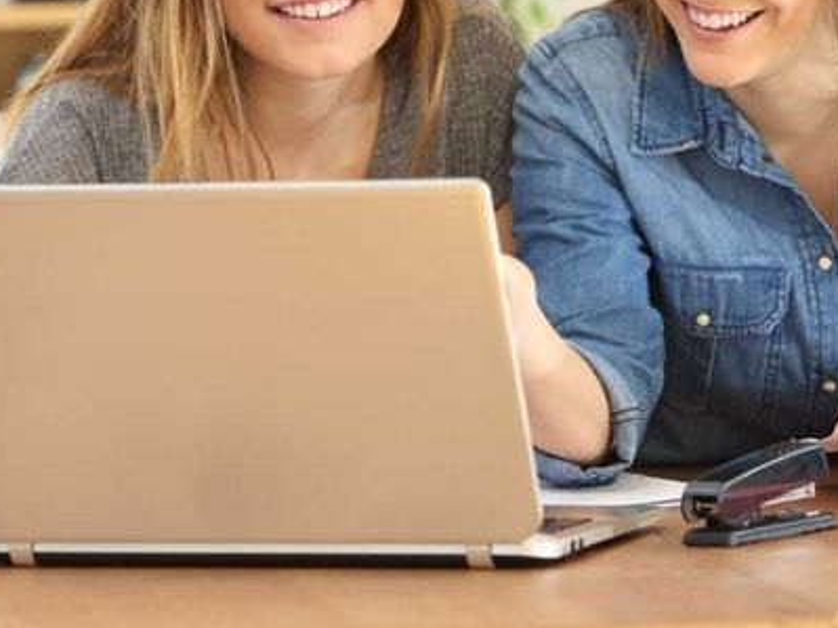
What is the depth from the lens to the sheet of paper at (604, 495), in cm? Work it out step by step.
Edges: (540, 489), (684, 489)
Actual size parallel to the image plane ≈ 9.9 cm
Apparent size = 684 - 540 = 144 px
Focal length ≈ 3890 px
Depth = focal length × actual size / apparent size = 3890 × 9.9 / 144 = 267.4 cm
